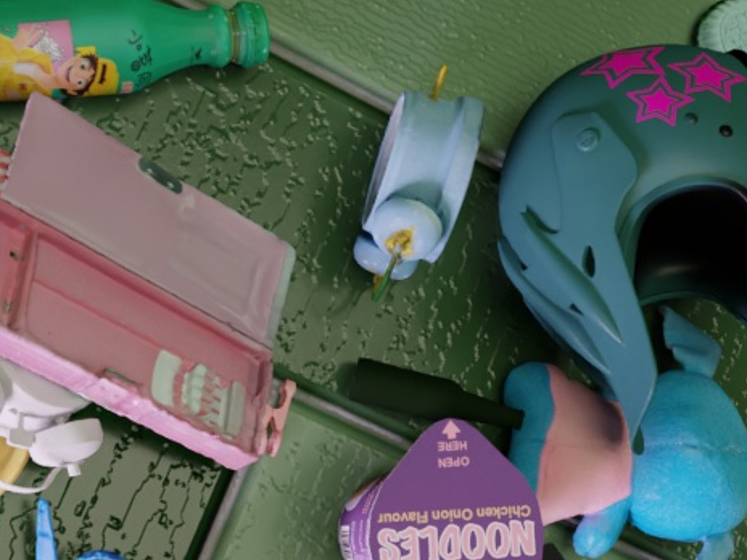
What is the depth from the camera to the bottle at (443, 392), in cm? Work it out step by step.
Edges: (345, 377), (522, 423)
Real span parallel to the image plane ≈ 12.9 cm
Span in the image = √((522 - 345)² + (423 - 377)²) = 183 px
Focal length ≈ 1480 px
Distance from the camera = focal length × real span / span in the image = 1480 × 12.9 / 183 = 104.3 cm
